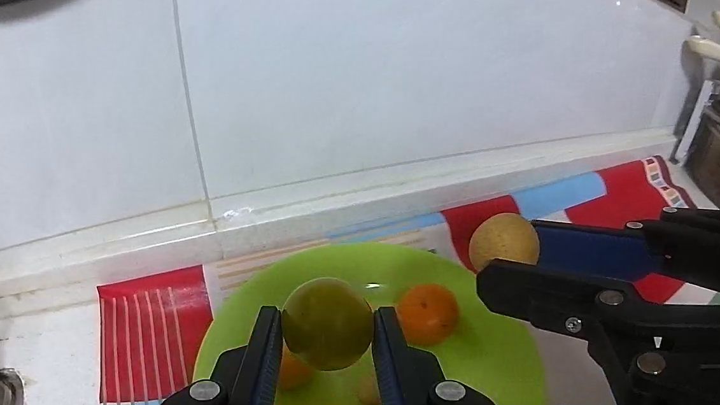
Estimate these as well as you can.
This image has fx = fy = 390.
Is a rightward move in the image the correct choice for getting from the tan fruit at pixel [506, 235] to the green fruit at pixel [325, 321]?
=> no
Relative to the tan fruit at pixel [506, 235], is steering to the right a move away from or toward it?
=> toward
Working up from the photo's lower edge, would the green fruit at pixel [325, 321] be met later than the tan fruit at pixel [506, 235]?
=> no
